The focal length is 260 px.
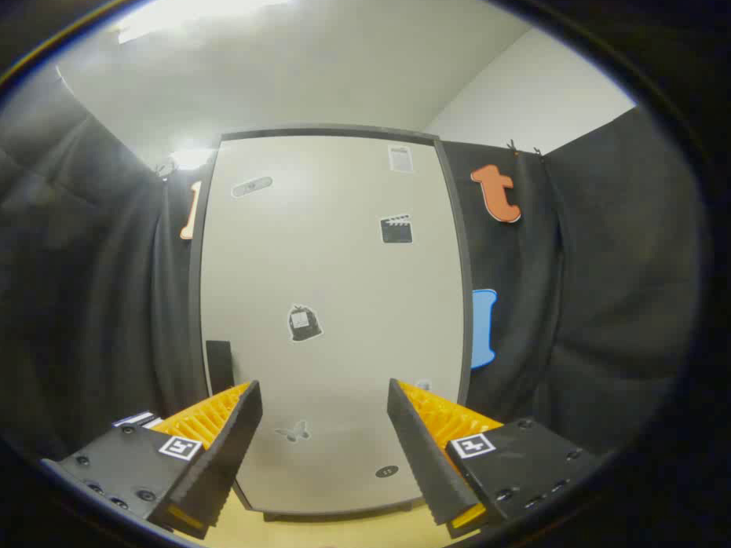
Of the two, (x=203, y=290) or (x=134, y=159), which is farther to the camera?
(x=134, y=159)

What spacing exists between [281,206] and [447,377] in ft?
1.168

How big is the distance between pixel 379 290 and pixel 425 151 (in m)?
0.293

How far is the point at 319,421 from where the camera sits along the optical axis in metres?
0.278

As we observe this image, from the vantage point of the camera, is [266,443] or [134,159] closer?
[266,443]

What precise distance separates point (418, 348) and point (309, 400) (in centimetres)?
16.0

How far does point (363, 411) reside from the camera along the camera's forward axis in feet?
0.957

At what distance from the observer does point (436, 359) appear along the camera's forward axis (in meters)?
0.326

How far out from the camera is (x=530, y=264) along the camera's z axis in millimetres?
820

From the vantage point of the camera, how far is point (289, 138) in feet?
1.152

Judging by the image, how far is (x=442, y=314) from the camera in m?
0.340

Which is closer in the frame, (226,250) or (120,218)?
(226,250)

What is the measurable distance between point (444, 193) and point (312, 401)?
15.55 inches

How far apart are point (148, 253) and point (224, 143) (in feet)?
2.516

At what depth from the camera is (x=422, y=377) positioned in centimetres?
31.6

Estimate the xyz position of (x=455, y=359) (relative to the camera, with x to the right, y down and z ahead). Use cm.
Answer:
(13.1, 13.7, 33.3)

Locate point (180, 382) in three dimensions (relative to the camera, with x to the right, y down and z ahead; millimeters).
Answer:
(-668, 464, 684)

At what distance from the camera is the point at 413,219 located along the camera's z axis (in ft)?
1.179

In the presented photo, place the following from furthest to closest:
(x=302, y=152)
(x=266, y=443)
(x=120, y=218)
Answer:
(x=120, y=218) > (x=302, y=152) > (x=266, y=443)

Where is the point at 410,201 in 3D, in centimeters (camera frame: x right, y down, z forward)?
(6.9, -12.3, 36.5)

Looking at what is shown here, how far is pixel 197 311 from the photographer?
0.902 ft

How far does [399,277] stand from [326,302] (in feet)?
0.335

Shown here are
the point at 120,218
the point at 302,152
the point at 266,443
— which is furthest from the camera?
the point at 120,218
